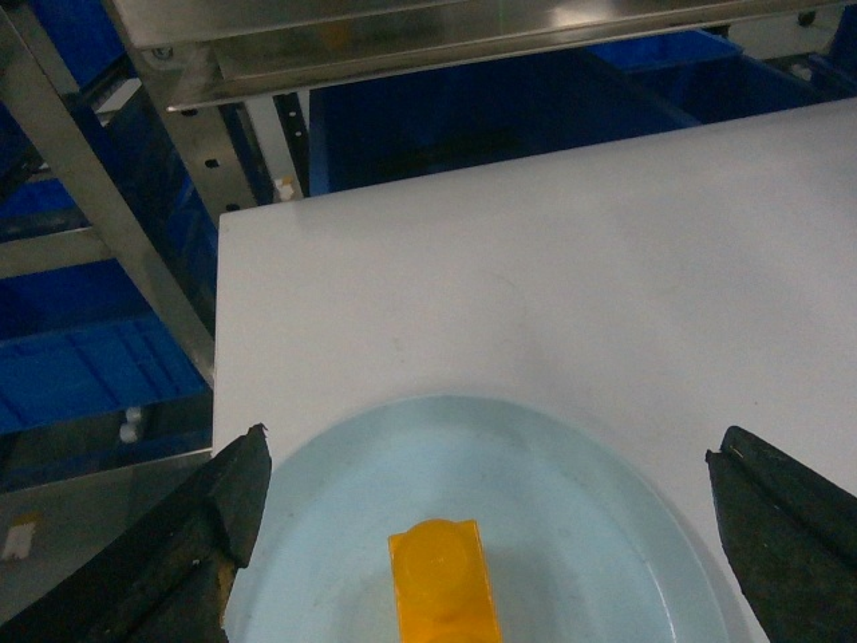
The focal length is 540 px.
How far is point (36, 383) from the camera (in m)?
0.76
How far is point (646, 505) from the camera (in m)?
0.21
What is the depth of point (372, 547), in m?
0.21
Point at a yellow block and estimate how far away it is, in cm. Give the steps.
Pixel: (445, 586)
Endpoints: (395, 589), (489, 578)
Apparent size = sqrt((489 - 395)^2 + (589 - 578)^2) = 95 px
Real size ≈ 2.8 cm
Distance = focal length * real size / apparent size = 540 * 2.8 / 95 = 15.9 cm
